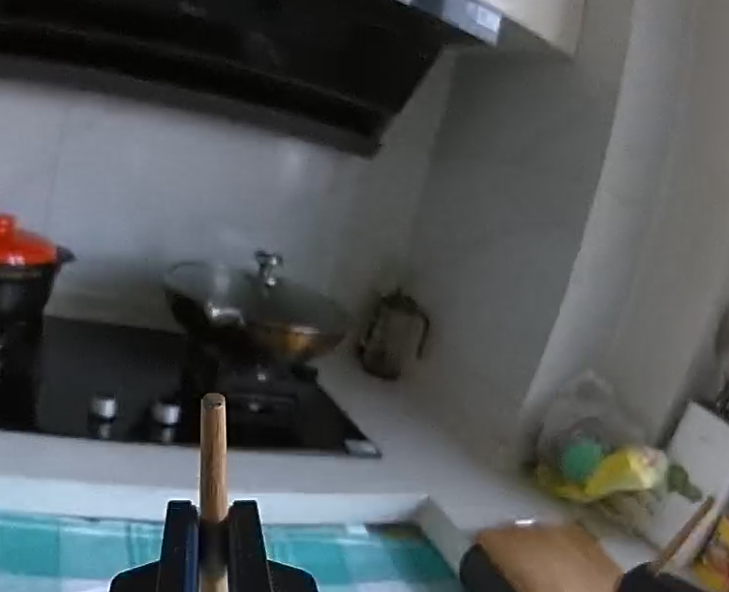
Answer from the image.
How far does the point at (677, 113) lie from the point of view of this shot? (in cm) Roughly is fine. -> 100 cm
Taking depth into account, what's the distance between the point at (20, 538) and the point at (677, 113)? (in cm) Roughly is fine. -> 124 cm
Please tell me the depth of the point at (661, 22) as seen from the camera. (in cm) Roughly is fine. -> 93 cm
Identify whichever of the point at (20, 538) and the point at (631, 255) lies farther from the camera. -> The point at (631, 255)
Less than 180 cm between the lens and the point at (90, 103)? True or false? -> True
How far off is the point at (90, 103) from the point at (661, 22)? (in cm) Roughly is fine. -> 107 cm
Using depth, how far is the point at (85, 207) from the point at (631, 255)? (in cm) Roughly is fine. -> 102 cm
